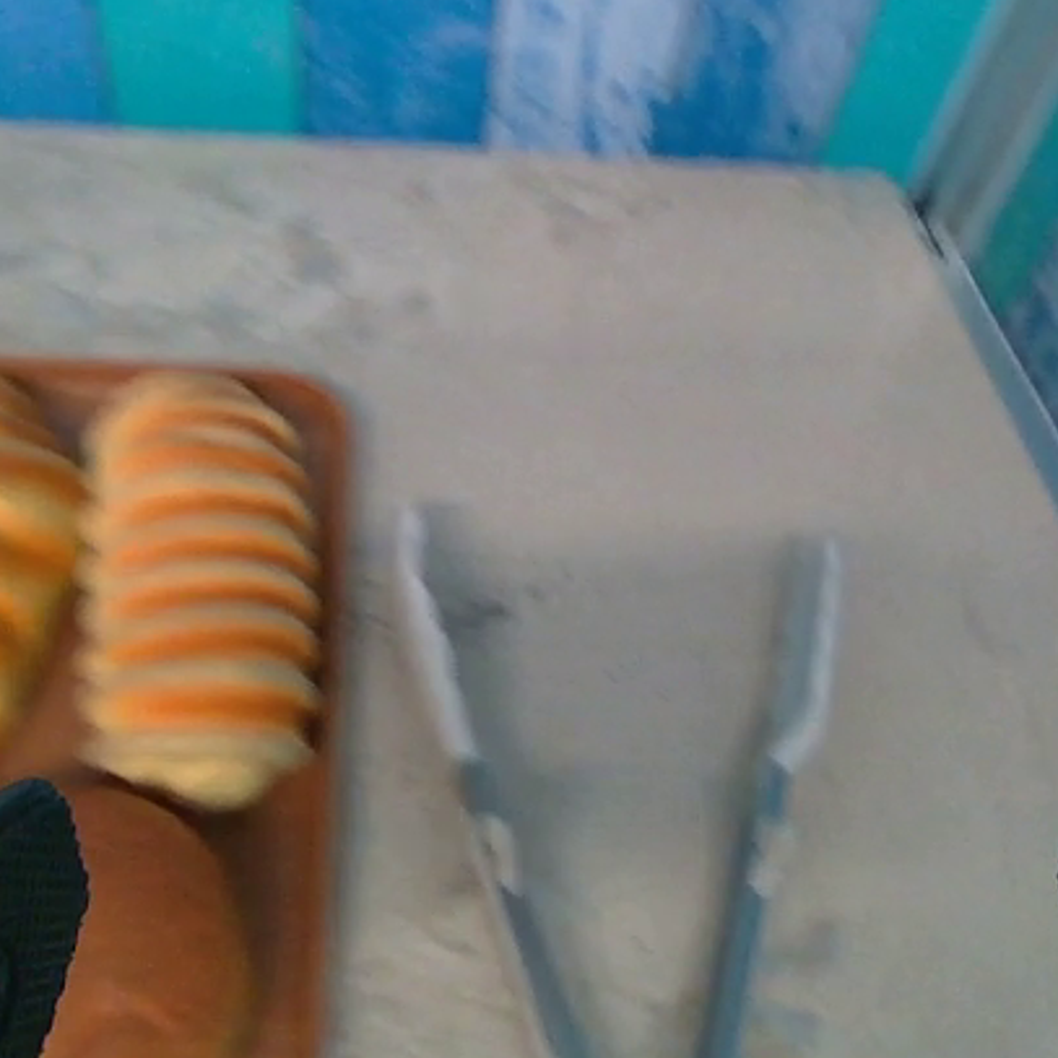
Operator: What horizontal direction, left or right, takes the round bun to the tray near (323,765) in this picture?
Robot: Right
Operator: right or left: to end up in the horizontal centre of the frame, which way does the ridged loaf move?
Robot: Right
Operator: Given a maximum jaw aperture of 40mm, is the ridged loaf too wide to be grasped between the jaws? (Y/N)
Robot: Y
